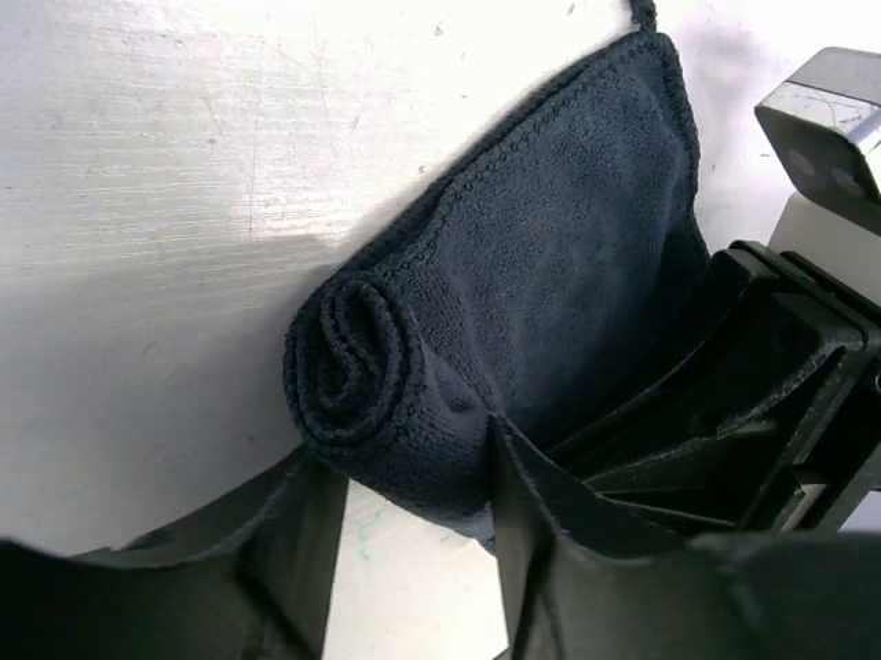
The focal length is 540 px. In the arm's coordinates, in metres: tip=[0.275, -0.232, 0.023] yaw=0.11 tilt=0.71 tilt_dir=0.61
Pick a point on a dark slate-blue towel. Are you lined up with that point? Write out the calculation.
Dark slate-blue towel: pixel (527, 281)
Going straight down, the gripper lands at: (419, 422)
Gap right in the image ≈ 0.045 m
Gap up in the image ≈ 0.028 m
Image right, in the arm's axes = (cos(yaw), sin(yaw)) = (cos(0.11), sin(0.11)) = (0.994, 0.110)
Image up, in the arm's axes = (-sin(yaw), cos(yaw)) = (-0.110, 0.994)
Move = gap right × image right + gap up × image up = 0.045 × (0.994, 0.110) + 0.028 × (-0.110, 0.994) = (0.042, 0.033) m
New position = tip + move = (0.275, -0.232) + (0.042, 0.033) = (0.317, -0.199) m
Length of the move = √(0.042² + 0.033²) = 0.053 m
Lined up (within 0.02 m)? 0.053 ≥ 0.02, so no
